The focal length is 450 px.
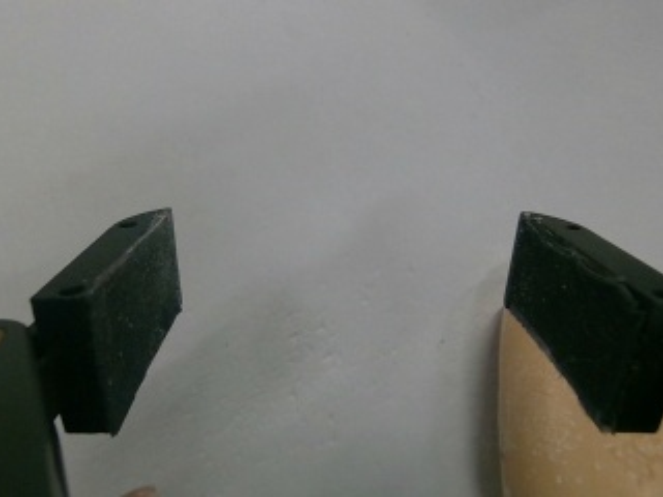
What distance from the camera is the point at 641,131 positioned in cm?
20.7

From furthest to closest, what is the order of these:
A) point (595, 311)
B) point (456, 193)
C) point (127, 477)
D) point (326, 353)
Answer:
point (456, 193), point (326, 353), point (127, 477), point (595, 311)

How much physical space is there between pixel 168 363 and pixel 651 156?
215 mm

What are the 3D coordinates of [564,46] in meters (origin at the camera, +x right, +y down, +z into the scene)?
(0.114, -0.099, 0.223)

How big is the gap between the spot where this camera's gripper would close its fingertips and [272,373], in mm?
55

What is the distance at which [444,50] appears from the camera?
20.9cm

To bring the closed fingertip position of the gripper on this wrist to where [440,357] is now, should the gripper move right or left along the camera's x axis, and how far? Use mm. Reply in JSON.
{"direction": "right", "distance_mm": 35}

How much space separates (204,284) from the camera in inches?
5.72

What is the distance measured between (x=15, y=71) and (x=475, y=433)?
211mm

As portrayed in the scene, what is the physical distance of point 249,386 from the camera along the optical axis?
13.4 centimetres

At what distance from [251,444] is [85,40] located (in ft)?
0.558

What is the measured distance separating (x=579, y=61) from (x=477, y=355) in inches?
6.35

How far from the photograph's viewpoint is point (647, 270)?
7.9 cm

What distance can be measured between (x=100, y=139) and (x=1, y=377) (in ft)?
0.406

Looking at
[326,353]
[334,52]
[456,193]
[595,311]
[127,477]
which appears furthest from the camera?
[334,52]

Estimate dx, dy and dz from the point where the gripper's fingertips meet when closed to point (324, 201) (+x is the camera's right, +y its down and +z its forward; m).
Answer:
(-0.004, -0.013, 0.057)

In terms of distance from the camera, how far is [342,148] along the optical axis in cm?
17.7

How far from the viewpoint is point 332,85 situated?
19.0cm

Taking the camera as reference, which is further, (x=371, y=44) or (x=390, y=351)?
(x=371, y=44)

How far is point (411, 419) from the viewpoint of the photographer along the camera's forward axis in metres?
0.138

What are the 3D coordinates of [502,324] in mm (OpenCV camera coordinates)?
(55, 24, 146)

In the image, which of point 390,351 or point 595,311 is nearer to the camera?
point 595,311

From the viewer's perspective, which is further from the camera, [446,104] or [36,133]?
[446,104]

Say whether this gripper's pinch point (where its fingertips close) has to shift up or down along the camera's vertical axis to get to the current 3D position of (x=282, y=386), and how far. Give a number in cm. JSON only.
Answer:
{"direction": "down", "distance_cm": 4.6}

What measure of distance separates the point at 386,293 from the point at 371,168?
0.165 ft

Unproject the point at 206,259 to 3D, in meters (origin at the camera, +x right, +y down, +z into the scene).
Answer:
(-0.042, 0.004, 0.149)

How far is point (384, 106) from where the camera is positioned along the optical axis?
0.189 m
